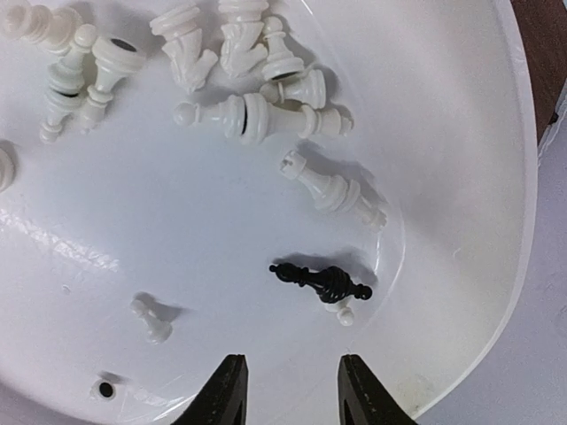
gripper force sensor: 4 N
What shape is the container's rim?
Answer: Curved and rounded
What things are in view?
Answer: White chess pieces, a black chess piece, a white container and two dark gripper fingertips.
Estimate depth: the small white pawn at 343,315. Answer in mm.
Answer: Roughly 171 millimetres
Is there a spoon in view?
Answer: No, there isn't.
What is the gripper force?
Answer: 4 N
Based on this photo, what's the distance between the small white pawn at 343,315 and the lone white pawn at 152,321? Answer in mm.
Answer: Roughly 109 millimetres
